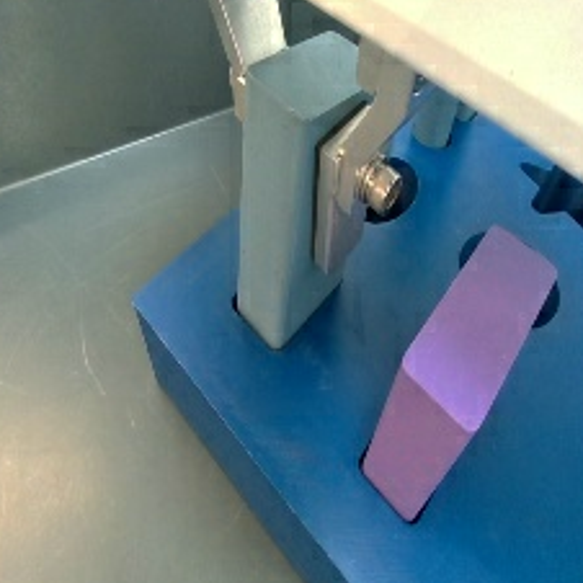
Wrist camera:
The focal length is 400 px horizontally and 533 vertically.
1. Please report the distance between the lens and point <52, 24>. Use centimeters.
About 24.6 cm from the camera.
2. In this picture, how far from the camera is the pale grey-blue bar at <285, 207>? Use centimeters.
It's 12.3 cm away.
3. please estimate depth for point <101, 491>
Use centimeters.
17.3 cm.
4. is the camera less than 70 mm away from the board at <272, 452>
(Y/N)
N
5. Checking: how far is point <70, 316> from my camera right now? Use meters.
Roughly 0.217 m from the viewpoint.
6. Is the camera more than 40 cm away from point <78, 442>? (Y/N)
N
